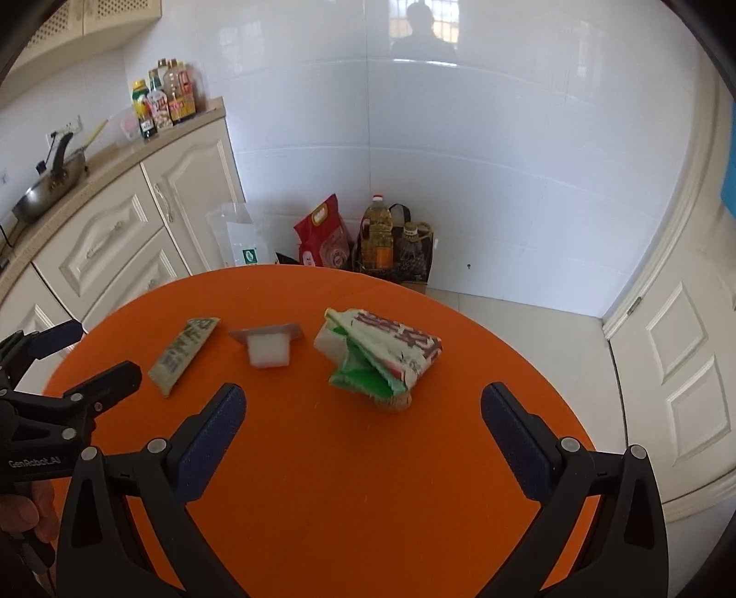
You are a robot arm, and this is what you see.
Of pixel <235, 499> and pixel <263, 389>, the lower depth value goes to pixel <235, 499>.
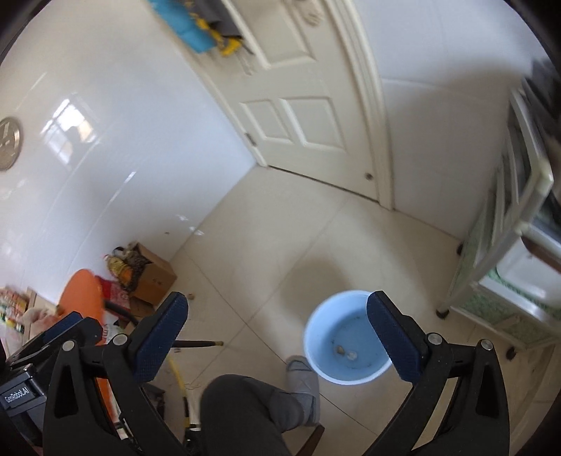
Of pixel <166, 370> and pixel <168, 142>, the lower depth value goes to pixel <166, 370>.
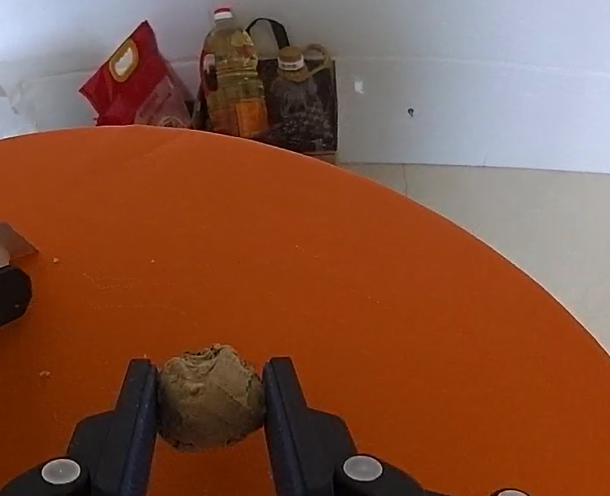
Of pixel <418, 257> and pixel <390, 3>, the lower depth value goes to pixel <418, 257>.
